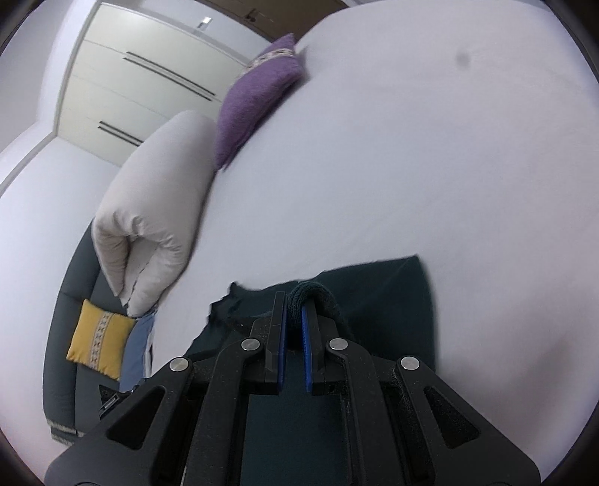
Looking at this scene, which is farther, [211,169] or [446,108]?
[211,169]

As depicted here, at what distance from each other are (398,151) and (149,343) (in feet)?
3.735

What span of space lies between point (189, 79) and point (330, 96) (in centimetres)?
187.0

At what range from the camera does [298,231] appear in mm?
265

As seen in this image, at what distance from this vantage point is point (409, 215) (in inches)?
6.08

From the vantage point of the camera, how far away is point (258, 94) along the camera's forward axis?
48.9 centimetres

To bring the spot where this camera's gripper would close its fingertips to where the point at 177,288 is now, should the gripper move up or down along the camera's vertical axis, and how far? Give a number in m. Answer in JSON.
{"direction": "down", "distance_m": 0.114}

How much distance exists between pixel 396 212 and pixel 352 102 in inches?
7.51

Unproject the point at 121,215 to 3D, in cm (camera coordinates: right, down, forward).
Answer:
(-48.2, -7.6, 51.1)

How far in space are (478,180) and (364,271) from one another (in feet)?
0.364

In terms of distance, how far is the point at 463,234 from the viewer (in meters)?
0.116

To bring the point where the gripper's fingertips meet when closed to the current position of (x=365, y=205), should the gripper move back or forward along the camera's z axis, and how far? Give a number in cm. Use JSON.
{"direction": "forward", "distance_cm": 6.5}

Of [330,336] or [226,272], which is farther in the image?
[226,272]

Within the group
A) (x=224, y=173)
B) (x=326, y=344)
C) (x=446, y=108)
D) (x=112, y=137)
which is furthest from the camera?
(x=112, y=137)

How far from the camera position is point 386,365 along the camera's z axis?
0.070 m

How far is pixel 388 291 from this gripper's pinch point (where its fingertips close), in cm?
7.0

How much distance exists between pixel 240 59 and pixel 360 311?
2133 millimetres

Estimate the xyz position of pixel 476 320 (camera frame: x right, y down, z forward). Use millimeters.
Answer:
(106, 45, 96)

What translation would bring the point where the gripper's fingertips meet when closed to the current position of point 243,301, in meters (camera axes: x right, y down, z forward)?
(-0.067, 0.041, 0.162)

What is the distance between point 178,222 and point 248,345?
2.014ft

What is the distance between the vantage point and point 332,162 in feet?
0.839

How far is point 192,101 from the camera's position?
5.290 feet

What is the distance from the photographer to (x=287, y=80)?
0.458 m

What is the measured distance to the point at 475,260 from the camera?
10.7cm

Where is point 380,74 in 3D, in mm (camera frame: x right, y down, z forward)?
(116, -222, 228)

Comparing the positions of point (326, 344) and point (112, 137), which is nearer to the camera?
point (326, 344)

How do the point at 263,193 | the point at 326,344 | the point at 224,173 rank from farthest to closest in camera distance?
1. the point at 224,173
2. the point at 263,193
3. the point at 326,344
